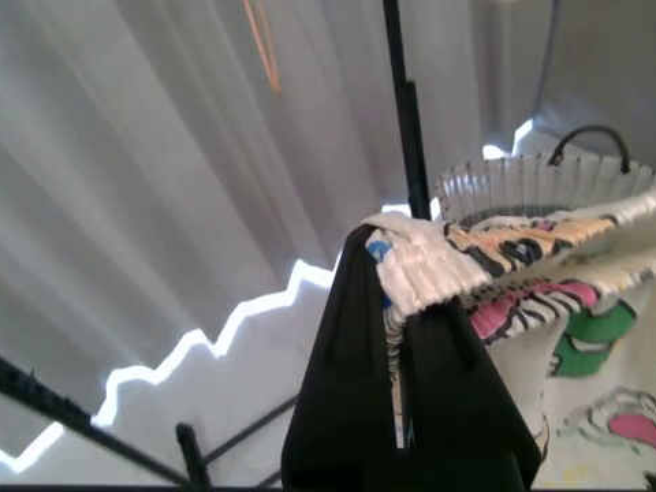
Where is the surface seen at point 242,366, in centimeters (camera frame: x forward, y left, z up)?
(126.4, 24.1, -34.3)

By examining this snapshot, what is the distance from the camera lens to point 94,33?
0.797 meters

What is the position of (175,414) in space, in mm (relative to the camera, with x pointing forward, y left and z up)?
(1215, 413, -459)

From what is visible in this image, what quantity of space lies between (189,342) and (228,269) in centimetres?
25.7

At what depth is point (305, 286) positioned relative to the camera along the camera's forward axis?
1.385 metres

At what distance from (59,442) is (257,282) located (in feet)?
2.222

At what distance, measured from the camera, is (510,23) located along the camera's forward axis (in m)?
1.282

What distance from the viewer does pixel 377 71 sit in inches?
43.90

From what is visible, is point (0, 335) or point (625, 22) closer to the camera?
point (0, 335)

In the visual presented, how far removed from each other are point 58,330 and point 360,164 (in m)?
0.864

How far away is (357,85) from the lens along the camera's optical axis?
1093 mm

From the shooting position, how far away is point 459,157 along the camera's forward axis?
4.623 ft

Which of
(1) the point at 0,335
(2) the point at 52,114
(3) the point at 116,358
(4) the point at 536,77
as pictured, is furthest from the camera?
(4) the point at 536,77

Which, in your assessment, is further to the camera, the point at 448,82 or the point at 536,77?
the point at 536,77

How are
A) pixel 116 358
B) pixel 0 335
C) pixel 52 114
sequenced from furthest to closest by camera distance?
pixel 116 358
pixel 0 335
pixel 52 114

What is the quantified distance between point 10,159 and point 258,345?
0.752 meters

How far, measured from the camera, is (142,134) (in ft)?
3.038

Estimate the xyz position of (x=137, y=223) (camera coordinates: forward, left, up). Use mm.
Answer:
(1022, 432, 51)

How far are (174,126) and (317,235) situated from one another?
50.0 cm

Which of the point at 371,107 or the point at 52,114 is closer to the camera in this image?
the point at 52,114

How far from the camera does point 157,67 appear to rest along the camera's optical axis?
0.875 meters

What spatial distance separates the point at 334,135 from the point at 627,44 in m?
0.936

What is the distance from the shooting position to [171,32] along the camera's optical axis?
853 mm
